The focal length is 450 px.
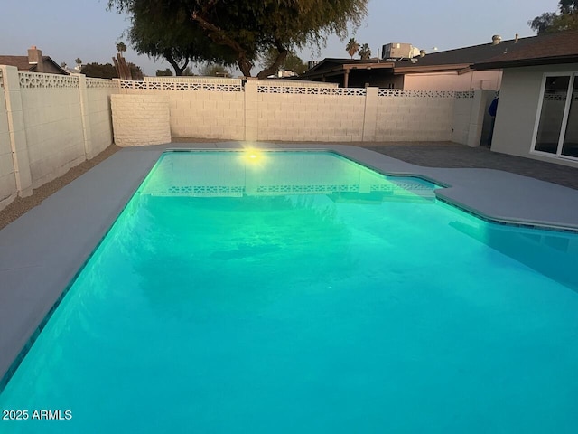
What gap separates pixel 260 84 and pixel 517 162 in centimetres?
838

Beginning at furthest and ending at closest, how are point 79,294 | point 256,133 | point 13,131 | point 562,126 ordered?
point 256,133
point 562,126
point 13,131
point 79,294

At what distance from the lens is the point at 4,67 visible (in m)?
6.23

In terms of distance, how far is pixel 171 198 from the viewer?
827cm

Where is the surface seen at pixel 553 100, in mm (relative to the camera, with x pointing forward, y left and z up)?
(13141, -7647, 3359)

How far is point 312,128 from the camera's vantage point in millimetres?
15953

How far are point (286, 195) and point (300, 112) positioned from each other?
778 centimetres

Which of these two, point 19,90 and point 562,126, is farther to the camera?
point 562,126

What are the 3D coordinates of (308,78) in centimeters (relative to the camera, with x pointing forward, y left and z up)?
(2984, -128, 911)

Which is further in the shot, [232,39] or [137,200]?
[232,39]

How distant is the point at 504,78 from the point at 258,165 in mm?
8175

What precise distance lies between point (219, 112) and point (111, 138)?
3602 millimetres

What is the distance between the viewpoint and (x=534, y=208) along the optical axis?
281 inches

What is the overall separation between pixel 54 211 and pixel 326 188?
507 cm

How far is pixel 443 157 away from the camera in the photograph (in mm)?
12742

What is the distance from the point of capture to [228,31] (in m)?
19.2

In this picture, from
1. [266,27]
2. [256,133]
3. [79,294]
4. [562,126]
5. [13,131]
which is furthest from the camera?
[266,27]

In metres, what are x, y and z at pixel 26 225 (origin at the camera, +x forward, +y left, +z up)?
(5.61, 3.24, -0.11)

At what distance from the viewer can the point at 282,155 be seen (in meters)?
13.2

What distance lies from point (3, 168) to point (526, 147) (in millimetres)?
12664

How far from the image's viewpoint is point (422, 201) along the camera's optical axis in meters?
8.21

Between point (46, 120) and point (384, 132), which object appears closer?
point (46, 120)

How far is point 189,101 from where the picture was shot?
1511 centimetres
